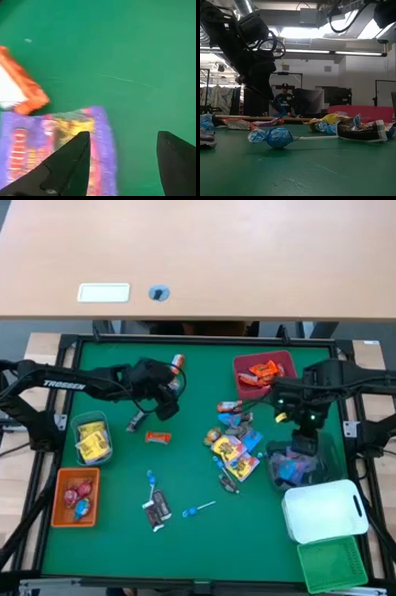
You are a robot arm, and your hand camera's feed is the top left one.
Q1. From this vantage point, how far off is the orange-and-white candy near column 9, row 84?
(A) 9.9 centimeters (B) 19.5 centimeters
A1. (B) 19.5 centimeters

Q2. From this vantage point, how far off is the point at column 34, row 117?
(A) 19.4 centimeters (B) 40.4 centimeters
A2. (A) 19.4 centimeters

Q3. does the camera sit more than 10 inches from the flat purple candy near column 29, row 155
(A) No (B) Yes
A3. (A) No

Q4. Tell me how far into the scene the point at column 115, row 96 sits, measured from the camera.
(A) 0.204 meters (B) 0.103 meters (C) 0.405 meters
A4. (A) 0.204 meters

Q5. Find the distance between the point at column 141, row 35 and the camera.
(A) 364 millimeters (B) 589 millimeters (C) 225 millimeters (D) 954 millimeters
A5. (C) 225 millimeters

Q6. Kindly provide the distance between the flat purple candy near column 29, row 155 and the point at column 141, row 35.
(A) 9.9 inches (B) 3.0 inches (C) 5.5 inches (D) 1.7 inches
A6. (C) 5.5 inches

